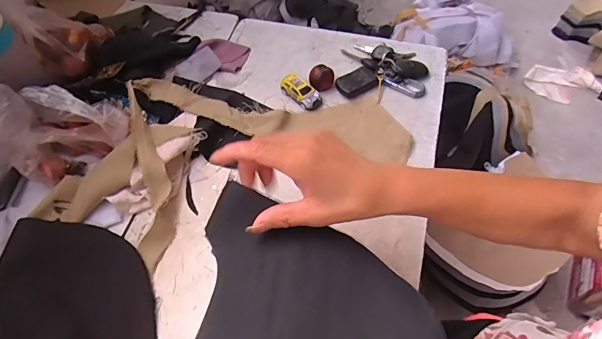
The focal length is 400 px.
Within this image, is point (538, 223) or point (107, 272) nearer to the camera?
point (538, 223)

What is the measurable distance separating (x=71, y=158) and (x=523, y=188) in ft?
1.676

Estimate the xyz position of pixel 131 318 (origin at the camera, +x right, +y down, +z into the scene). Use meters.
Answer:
(-0.177, 0.155, 0.416)

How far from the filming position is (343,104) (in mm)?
553

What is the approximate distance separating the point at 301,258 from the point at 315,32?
1.393ft

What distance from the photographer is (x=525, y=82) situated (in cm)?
110.9

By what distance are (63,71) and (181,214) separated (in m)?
0.276

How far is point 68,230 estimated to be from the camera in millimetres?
450

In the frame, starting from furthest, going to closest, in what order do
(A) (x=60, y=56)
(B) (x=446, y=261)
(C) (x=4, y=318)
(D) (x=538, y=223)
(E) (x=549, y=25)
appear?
(E) (x=549, y=25), (B) (x=446, y=261), (A) (x=60, y=56), (C) (x=4, y=318), (D) (x=538, y=223)

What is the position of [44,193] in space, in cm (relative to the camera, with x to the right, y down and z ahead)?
(-31.2, 3.0, 48.6)

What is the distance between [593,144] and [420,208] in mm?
927

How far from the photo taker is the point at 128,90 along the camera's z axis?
52.1cm

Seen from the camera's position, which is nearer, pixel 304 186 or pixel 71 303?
pixel 304 186

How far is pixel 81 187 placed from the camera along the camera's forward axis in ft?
1.548

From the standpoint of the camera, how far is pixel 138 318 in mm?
416

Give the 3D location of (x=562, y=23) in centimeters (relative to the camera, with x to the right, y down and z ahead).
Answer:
(76.1, -42.5, 116.2)

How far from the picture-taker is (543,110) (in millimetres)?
1059

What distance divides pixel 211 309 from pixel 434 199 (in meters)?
0.196

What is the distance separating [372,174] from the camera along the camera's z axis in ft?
1.032

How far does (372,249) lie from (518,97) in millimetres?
849

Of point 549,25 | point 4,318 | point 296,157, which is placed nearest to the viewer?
point 296,157

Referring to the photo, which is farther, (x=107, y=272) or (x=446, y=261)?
(x=446, y=261)

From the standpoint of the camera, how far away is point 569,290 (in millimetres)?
796
